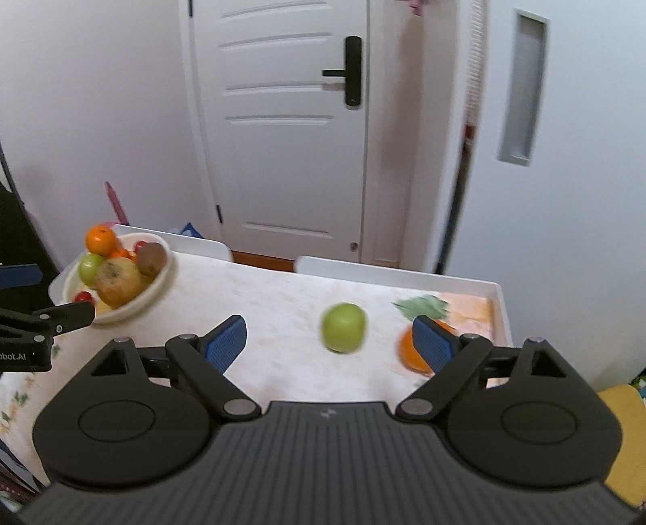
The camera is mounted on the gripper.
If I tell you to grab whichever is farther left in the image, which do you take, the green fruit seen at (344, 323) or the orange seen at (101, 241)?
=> the orange
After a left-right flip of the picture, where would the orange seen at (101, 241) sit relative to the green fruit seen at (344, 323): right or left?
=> right
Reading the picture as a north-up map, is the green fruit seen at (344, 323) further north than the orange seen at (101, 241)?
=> no
